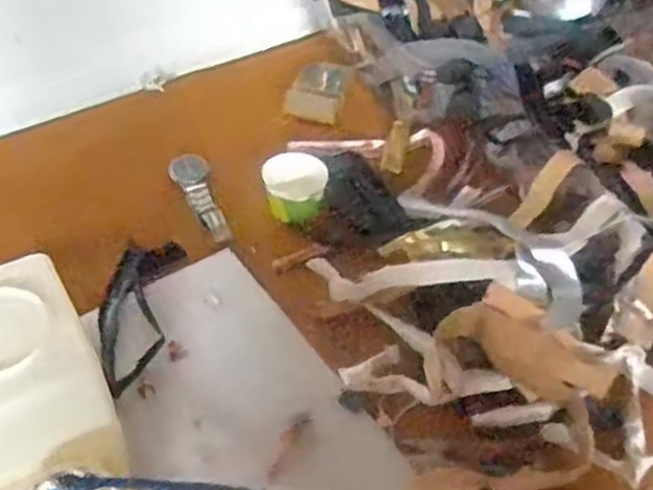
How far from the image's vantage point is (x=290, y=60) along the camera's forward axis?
33.88 inches

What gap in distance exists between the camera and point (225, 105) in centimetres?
81.9

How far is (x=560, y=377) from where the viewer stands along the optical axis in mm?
566

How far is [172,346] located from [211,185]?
0.631 feet

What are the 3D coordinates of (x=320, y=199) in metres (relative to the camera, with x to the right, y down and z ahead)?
(-0.006, -0.041, 0.712)

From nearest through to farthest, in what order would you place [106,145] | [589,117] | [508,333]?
[508,333]
[589,117]
[106,145]

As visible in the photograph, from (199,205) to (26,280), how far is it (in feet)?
0.800

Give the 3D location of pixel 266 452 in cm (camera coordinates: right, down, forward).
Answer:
(-4.2, 14.8, 54.1)

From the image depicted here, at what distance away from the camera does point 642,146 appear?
26.60 inches

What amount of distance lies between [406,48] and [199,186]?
0.781ft

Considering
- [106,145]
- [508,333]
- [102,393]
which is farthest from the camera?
[106,145]

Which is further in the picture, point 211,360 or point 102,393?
point 211,360

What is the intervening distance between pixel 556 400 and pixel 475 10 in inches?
16.16

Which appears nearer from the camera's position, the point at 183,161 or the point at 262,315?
the point at 262,315

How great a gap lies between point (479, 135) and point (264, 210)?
8.28 inches

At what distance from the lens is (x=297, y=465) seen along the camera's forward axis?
1.741ft

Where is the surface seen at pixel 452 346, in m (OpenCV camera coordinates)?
(0.098, 0.079, 0.599)

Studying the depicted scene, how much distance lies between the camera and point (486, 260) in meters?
0.630

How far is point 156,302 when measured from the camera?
631mm

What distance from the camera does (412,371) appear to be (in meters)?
0.600

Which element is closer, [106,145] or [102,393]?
[102,393]

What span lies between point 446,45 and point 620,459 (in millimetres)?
398

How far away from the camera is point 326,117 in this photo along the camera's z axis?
79.9 centimetres
